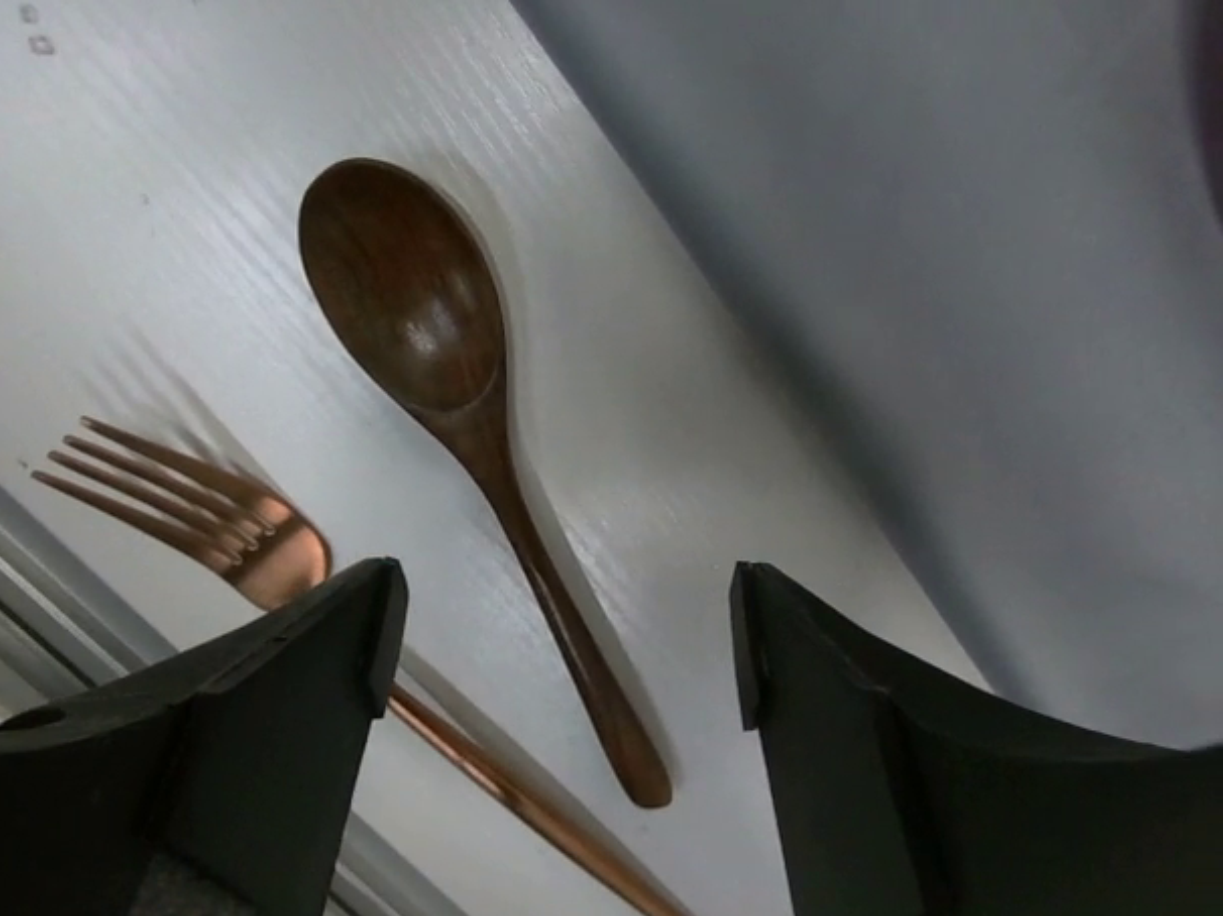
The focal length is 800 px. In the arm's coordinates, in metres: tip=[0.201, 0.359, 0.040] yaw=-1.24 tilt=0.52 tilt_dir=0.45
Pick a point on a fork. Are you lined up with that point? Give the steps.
Fork: pixel (225, 519)
Going straight down, the gripper lands at: (577, 525)
Offset right in the picture ≈ -0.079 m
Offset up in the picture ≈ 0.000 m
Picture right, in the arm's axes = (cos(yaw), sin(yaw)) = (cos(-1.24), sin(-1.24)) = (0.325, -0.946)
Picture up, in the arm's axes = (-sin(yaw), cos(yaw)) = (0.946, 0.325)
Move = offset right * picture right + offset up * picture up = -0.079 * (0.325, -0.946) + 0.000 * (0.946, 0.325) = (-0.026, 0.075) m
New position = tip + move = (0.201, 0.359) + (-0.026, 0.075) = (0.175, 0.434) m
Distance to move = sqrt((-0.026)^2 + 0.075^2) = 0.079 m
Lined up (within 0.02 m)? 0.079 >= 0.02, so no
